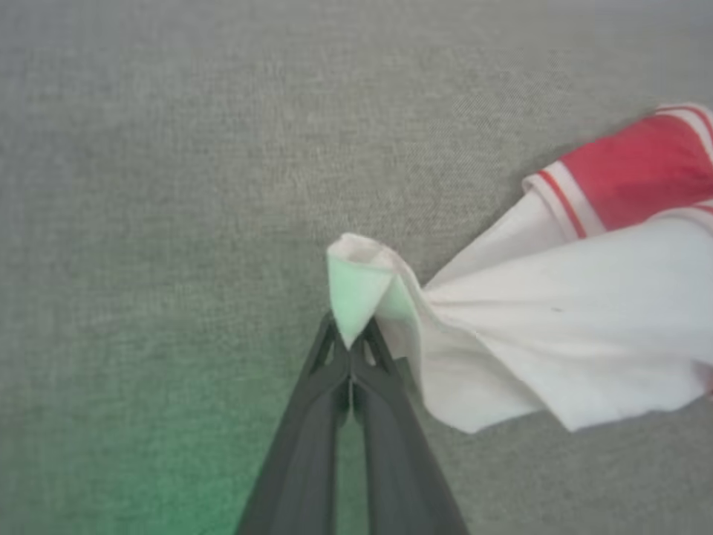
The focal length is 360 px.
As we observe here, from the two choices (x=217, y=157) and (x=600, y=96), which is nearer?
(x=217, y=157)

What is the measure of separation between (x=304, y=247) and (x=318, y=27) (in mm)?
116

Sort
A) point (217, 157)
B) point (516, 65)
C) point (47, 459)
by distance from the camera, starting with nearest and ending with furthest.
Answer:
1. point (47, 459)
2. point (217, 157)
3. point (516, 65)

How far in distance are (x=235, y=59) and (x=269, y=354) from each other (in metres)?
0.128

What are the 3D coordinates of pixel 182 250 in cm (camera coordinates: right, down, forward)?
(-5.8, -0.6, 12.1)

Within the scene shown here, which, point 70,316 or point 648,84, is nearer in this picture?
point 70,316

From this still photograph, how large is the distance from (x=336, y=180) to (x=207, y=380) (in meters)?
0.084

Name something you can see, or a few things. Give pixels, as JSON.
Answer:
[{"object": "white sleeve", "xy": [587, 328]}]

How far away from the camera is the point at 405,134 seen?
6.17 inches

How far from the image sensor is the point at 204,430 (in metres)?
0.102

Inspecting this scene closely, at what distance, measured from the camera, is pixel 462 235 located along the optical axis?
0.460 feet

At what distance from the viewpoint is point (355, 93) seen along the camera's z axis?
161 mm

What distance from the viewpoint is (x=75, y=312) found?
109 millimetres

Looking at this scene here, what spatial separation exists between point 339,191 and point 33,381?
0.373 feet

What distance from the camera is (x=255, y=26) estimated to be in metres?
0.169

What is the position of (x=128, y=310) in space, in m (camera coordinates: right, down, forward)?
(-0.071, 0.014, 0.111)

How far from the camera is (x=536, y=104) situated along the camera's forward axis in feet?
0.592

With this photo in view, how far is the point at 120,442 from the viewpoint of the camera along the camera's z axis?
9.8 cm
